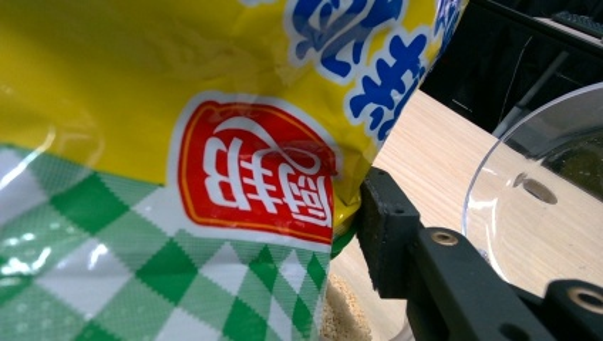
The z-distance from the camera to the yellow bag at (214, 142) is 6.2 centimeters.
The distance from the camera to the table at (427, 128) is 44.2 centimeters.
The direct distance between the yellow bag at (214, 142) and the table at (427, 128) works out to 43.3 centimeters.
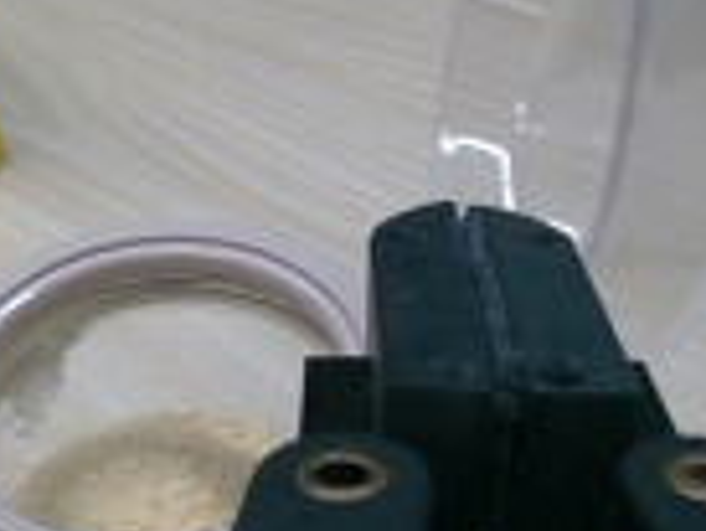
The z-distance from the camera to the spot at pixel (172, 415) is 23.4 centimeters.
The distance from the camera to the spot at pixel (523, 476) is 8.2 centimeters.
The direct distance between the spot at pixel (69, 311) and the spot at pixel (306, 59) works out to 24.4 centimeters.
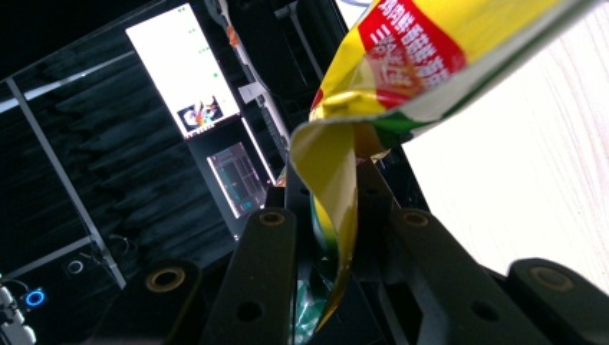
The z-distance from the camera to the spot at pixel (61, 229) is 207.0 centimeters.
The distance from the camera to the spot at pixel (522, 128) is 30.4 centimeters.
The direct distance between the spot at pixel (522, 128) and the spot at pixel (42, 99) works out to 264.5 centimeters.
